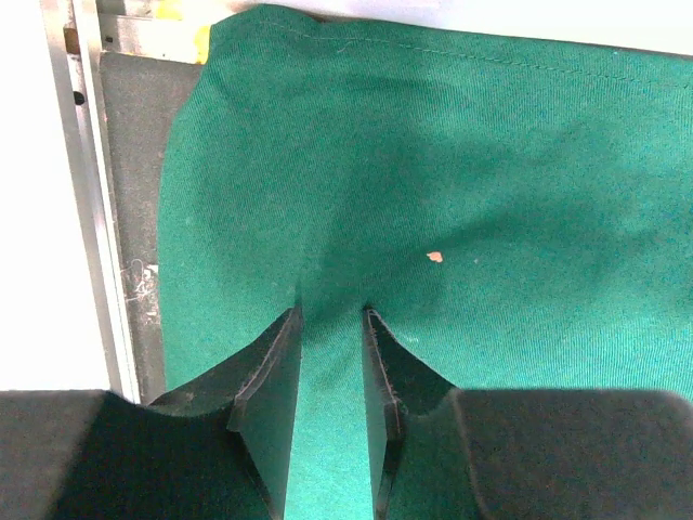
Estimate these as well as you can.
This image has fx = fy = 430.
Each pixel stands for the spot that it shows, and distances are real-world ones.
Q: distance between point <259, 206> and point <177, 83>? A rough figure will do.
approximately 49 mm
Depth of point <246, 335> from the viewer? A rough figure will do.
approximately 172 mm
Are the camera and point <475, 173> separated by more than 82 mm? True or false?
true
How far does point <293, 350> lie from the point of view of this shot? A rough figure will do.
approximately 130 mm
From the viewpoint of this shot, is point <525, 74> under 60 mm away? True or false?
false
